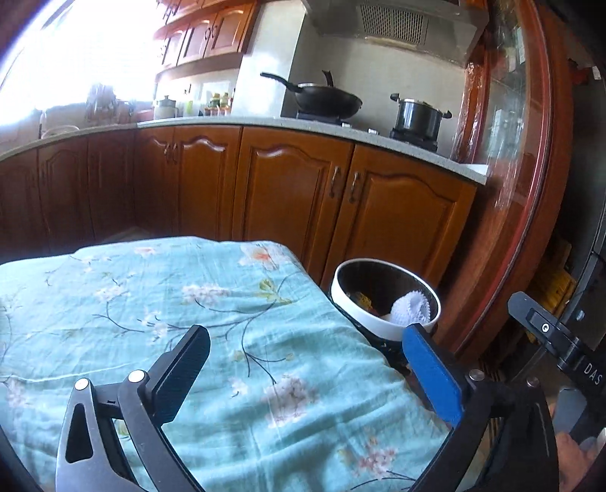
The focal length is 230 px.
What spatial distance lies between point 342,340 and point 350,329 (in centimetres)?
2.7

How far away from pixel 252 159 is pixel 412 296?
2.598 feet

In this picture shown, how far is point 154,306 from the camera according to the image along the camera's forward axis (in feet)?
0.891

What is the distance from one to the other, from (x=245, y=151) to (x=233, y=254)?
24.52 inches

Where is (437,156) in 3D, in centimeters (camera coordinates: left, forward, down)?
(-40.3, 59.6, -32.1)

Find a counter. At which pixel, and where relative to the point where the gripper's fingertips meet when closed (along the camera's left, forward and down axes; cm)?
(235,122), offset (29.8, 68.3, -60.3)

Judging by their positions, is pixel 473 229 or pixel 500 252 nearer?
pixel 500 252

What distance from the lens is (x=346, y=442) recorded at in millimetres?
171

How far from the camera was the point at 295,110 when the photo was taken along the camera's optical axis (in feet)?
3.481

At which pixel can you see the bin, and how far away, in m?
(383, 298), 0.492 m

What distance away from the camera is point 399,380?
24.5 cm

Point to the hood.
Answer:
(394, 27)

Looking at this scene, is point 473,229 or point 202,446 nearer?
point 202,446

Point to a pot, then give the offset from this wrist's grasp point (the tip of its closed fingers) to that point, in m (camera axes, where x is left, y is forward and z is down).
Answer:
(418,115), offset (-0.455, 0.615, -0.628)

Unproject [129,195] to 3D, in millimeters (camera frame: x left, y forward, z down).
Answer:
(1175, 1173, -424)

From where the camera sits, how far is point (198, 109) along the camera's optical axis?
1.186m

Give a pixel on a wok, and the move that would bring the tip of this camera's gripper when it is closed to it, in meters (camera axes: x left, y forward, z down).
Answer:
(325, 100), offset (-0.076, 0.698, -0.713)

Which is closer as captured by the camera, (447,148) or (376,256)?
(376,256)

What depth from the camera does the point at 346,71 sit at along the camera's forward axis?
1.019m

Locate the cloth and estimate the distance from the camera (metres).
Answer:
[197, 319], 0.276 metres

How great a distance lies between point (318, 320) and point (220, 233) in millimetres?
909

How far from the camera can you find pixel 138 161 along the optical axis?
3.686ft

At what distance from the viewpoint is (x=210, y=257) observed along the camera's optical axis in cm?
40.8
